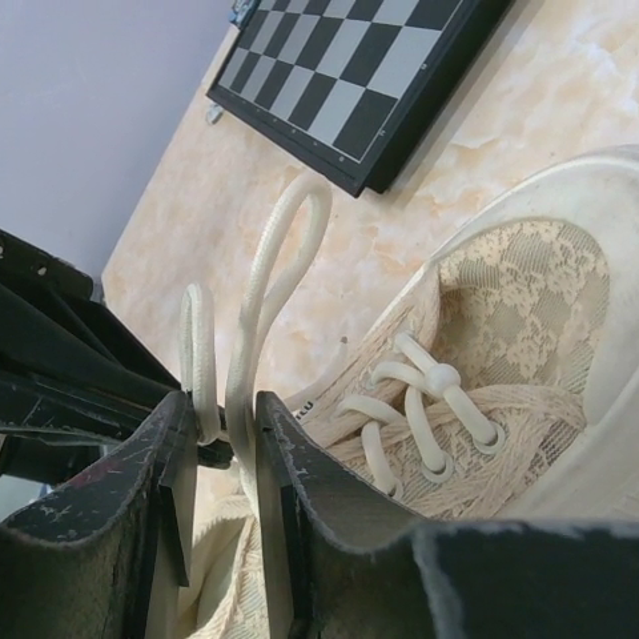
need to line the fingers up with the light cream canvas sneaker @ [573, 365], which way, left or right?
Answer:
right
